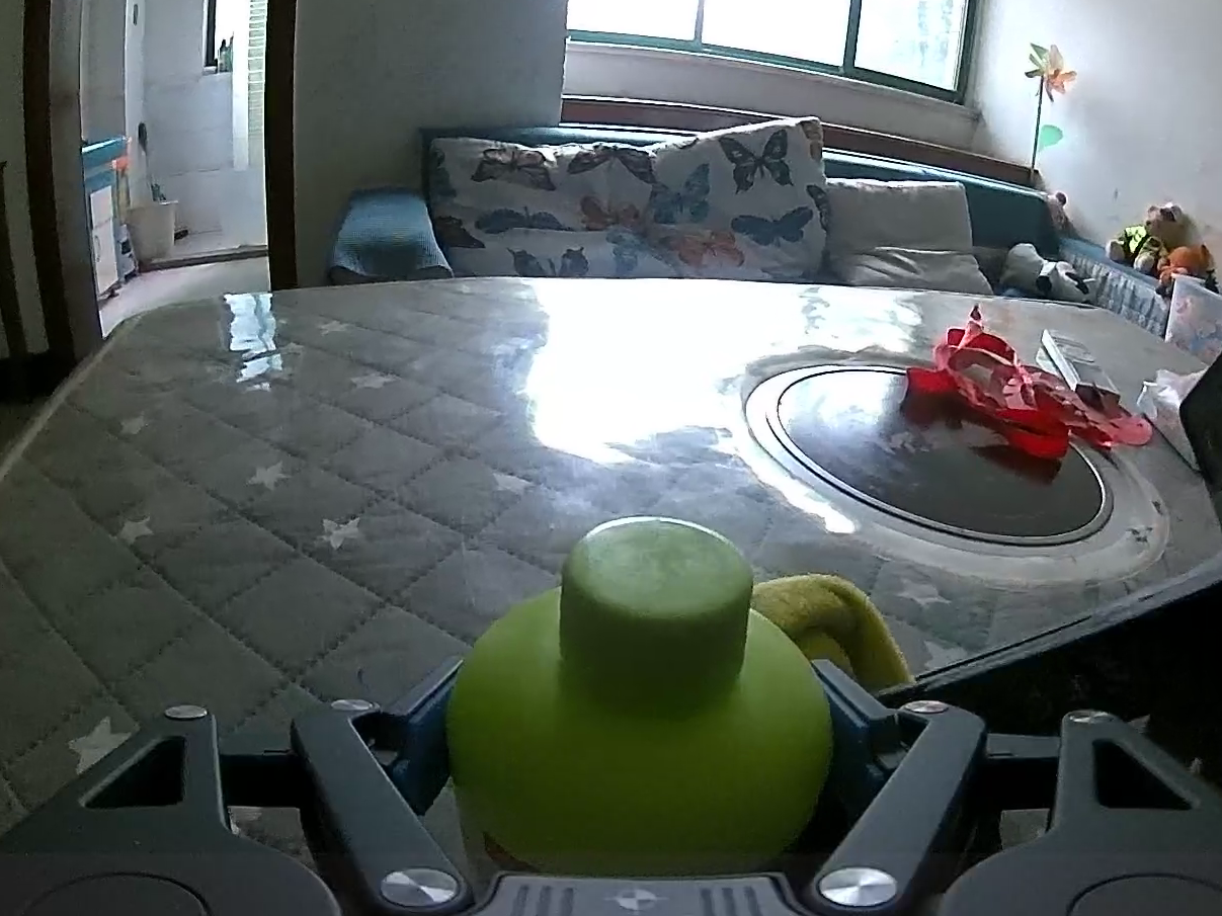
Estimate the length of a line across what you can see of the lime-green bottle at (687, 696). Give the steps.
Actual size ≈ 5.9 cm
Endpoints: (452, 696), (824, 696)
Size in pixels = 824 - 452 = 372 px
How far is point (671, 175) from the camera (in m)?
1.891
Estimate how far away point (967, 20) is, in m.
2.715
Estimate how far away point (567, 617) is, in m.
0.105
